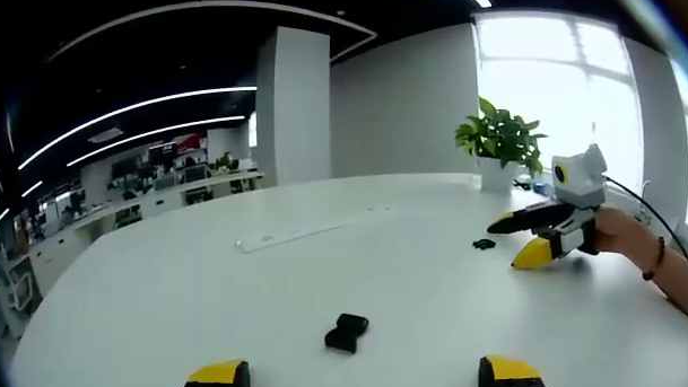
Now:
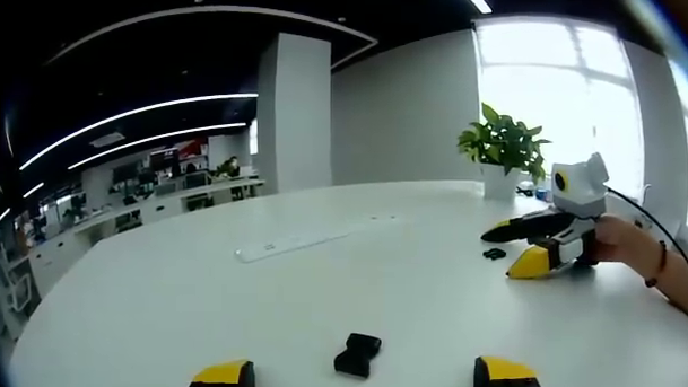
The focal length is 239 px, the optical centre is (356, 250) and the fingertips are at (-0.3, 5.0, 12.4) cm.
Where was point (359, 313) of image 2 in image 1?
[356, 303]
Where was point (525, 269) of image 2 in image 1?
[528, 260]
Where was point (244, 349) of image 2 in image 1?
[240, 345]
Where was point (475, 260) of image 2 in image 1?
[470, 252]
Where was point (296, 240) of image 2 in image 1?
[295, 232]
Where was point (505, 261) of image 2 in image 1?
[499, 251]
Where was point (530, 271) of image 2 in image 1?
[533, 262]
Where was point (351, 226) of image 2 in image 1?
[350, 218]
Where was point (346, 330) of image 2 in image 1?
[338, 312]
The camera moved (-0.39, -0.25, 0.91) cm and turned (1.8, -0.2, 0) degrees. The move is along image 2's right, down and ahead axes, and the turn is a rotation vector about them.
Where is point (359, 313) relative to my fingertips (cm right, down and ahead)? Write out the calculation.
Same point in image 1: (356, 303)
Lens distortion: small
Corrected for the turn = (356, 303) rotated by (-1.8, 0.2, 0) degrees = (357, 311)
Disparity in x = 357 - 359 = -2 px, too small to triangulate
Depth by eye ≈ 16.9 cm
Right of the camera = (x - centre x) · depth / focal length = (359 - 356) · 16.9 / 239 = 0.2 cm
Down from the camera = (y - centre y) · depth / focal length = (313 - 250) · 16.9 / 239 = 4.5 cm
From the fingertips = (right, down, depth) - fingertips = (0.2, 4.5, 16.9) - (-0.3, 5.0, 12.4) = (0.5, -0.5, 4.5) cm
Would the fingertips close on that exact spot? no
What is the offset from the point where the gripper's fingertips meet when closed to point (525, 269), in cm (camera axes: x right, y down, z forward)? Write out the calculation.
Same point in image 1: (528, 260)
Lens distortion: too large to triangulate
Depth by eye ≈ 19.6 cm
Right of the camera ≈ 17.0 cm
Down from the camera ≈ 1.9 cm
From the fingertips = (right, down, depth) - fingertips = (17.0, 1.9, 19.6) - (-0.3, 5.0, 12.4) = (17.3, -3.1, 7.2) cm
Would the fingertips close on that exact spot? no
